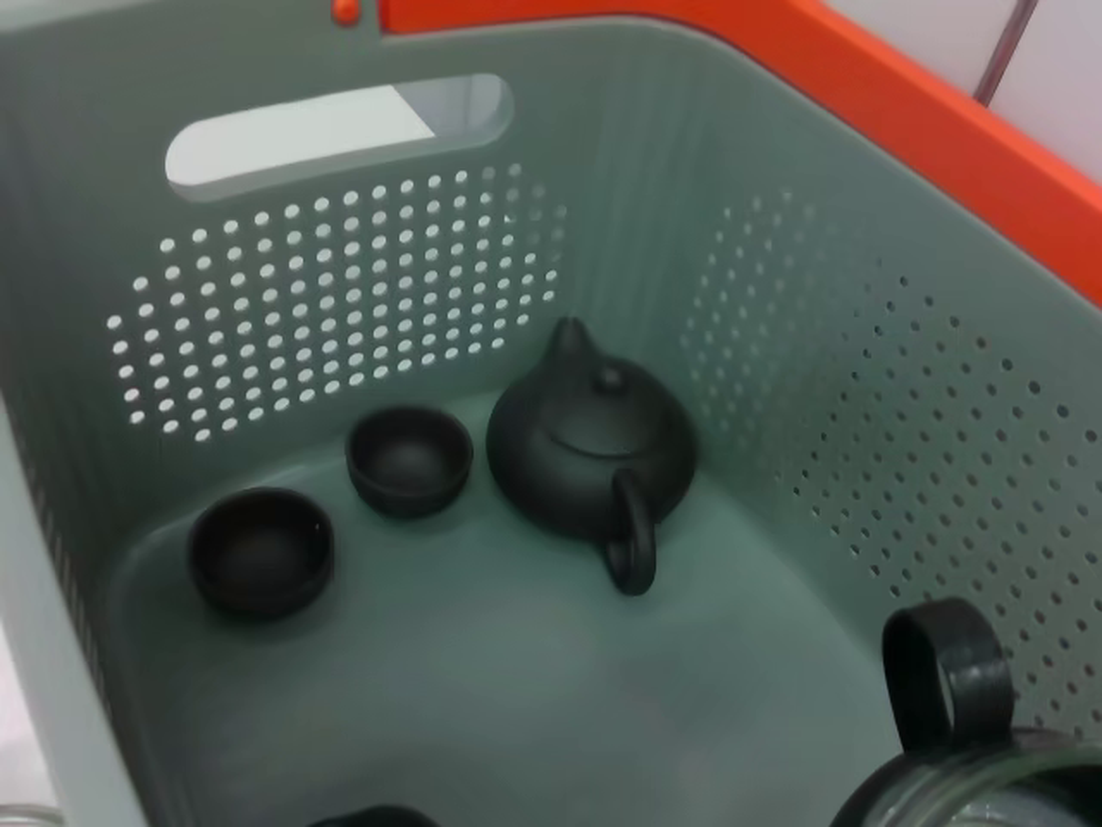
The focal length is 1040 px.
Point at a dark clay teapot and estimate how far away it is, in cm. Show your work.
Position in the image: (591, 447)
Edges: (511, 385), (670, 509)
Size in the image = sqrt((670 - 511)**2 + (509 - 385)**2) = 202 px
Physical size ~ 8.0 cm
Distance = focal length * physical size / size in the image = 1040 * 8.0 / 202 = 41.2 cm
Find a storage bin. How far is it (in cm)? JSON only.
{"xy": [879, 362], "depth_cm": 35.1}
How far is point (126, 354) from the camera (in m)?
0.332
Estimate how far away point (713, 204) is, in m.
0.390
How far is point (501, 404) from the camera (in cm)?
42.0
